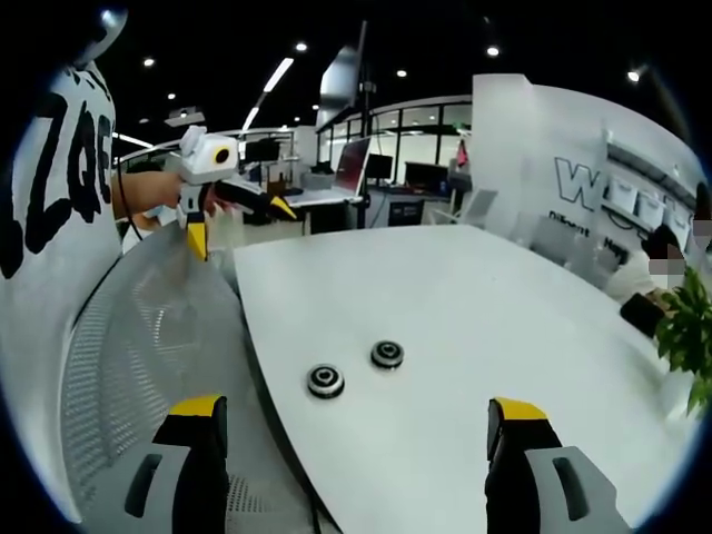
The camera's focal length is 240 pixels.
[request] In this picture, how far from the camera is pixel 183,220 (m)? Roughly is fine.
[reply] approx. 0.24m
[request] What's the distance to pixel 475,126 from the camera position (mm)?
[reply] approx. 1980mm
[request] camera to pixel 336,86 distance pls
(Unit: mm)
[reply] approx. 612mm
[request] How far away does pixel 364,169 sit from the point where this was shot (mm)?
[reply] approx. 748mm
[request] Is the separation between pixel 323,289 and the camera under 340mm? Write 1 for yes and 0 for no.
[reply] 0
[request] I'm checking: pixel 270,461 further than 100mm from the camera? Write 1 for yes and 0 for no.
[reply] 1
